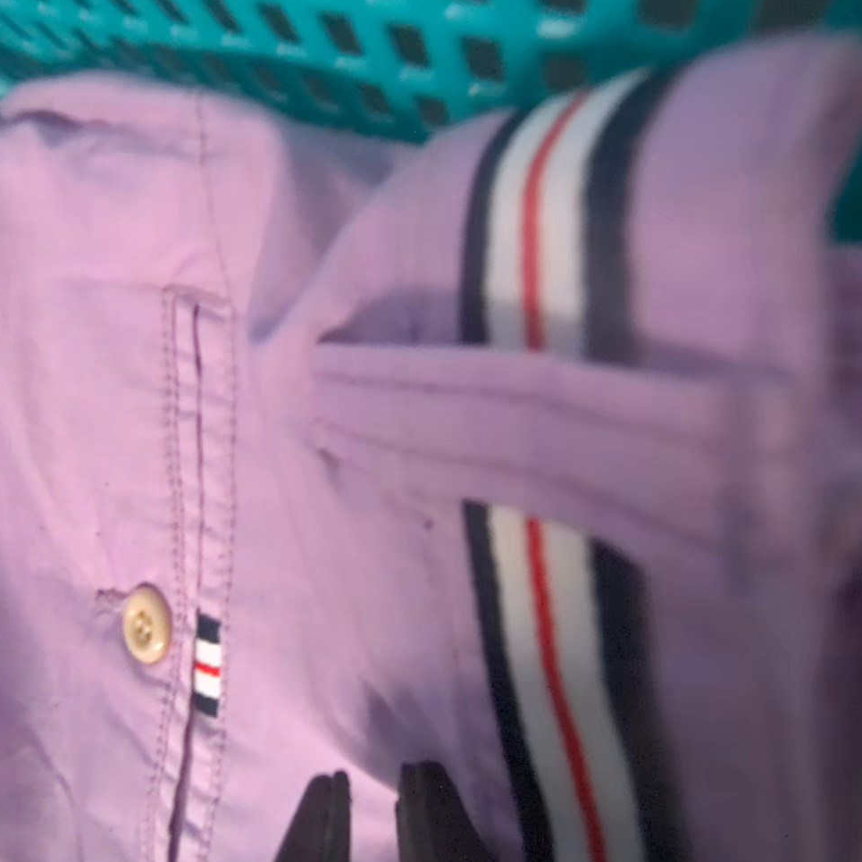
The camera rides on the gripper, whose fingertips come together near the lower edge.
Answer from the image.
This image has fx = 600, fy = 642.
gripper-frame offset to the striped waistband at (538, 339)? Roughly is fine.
Right 18 millimetres, up 69 millimetres and forward 16 millimetres
